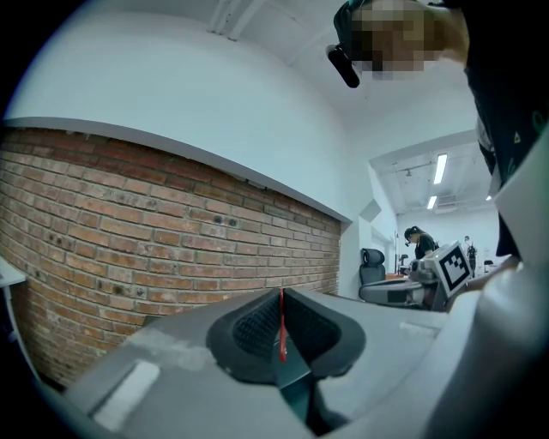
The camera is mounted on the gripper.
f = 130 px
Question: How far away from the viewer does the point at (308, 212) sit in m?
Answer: About 0.916m.

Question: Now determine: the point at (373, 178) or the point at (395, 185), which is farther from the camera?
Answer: The point at (395, 185).

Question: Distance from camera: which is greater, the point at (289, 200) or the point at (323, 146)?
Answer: The point at (323, 146).

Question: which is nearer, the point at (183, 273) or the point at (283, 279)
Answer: The point at (183, 273).

